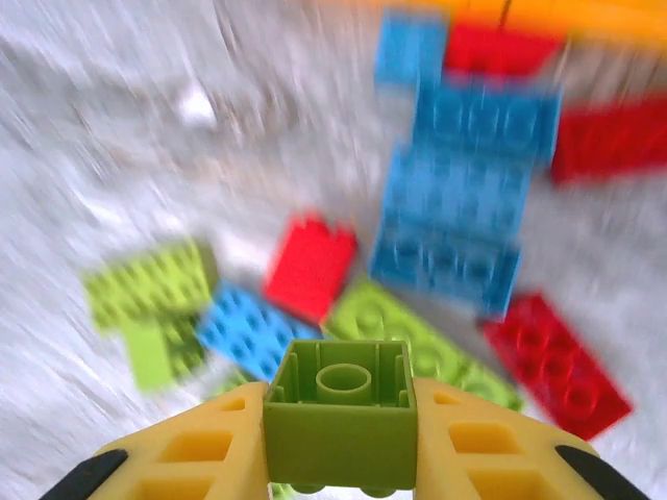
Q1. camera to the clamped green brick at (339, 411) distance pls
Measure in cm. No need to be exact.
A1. 7cm.

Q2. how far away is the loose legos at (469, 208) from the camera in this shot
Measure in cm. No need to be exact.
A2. 18cm.

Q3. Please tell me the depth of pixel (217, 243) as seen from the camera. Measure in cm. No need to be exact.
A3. 22cm.

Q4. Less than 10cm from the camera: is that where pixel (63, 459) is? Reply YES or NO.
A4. NO.

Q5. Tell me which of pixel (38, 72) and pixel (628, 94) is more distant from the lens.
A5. Pixel (38, 72).

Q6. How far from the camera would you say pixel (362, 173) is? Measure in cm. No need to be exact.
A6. 21cm.

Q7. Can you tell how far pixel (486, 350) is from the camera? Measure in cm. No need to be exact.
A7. 20cm.

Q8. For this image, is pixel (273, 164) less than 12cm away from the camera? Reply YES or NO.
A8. NO.

